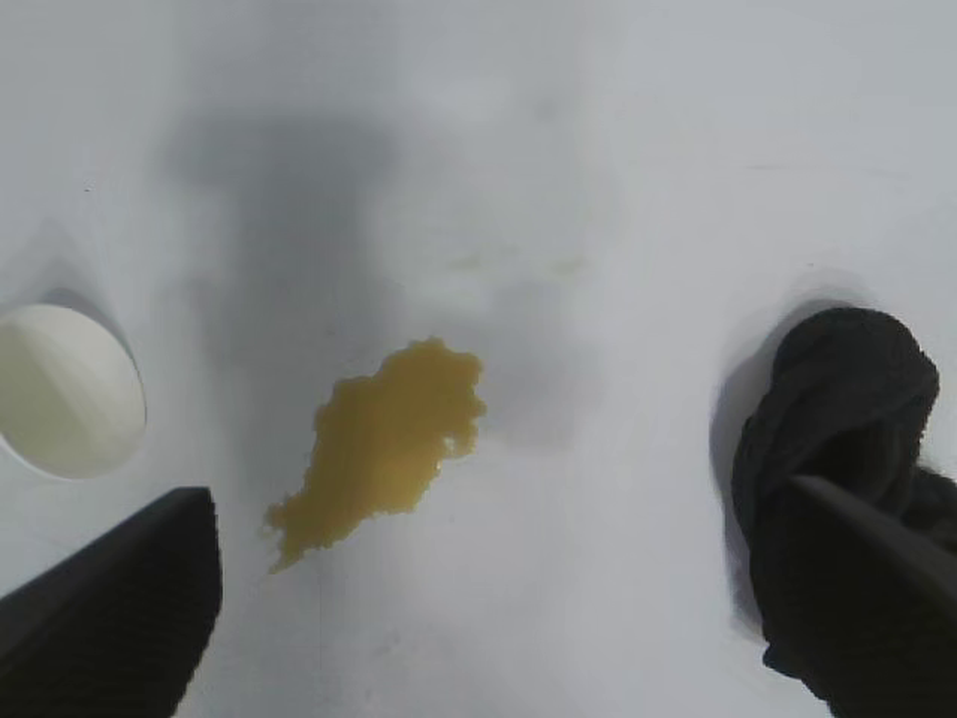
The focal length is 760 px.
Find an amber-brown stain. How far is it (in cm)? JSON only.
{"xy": [382, 445], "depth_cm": 30.9}
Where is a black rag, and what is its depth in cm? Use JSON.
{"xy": [836, 413], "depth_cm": 23.2}
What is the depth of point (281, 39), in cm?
33.1
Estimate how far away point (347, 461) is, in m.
0.313
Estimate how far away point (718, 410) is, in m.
0.272
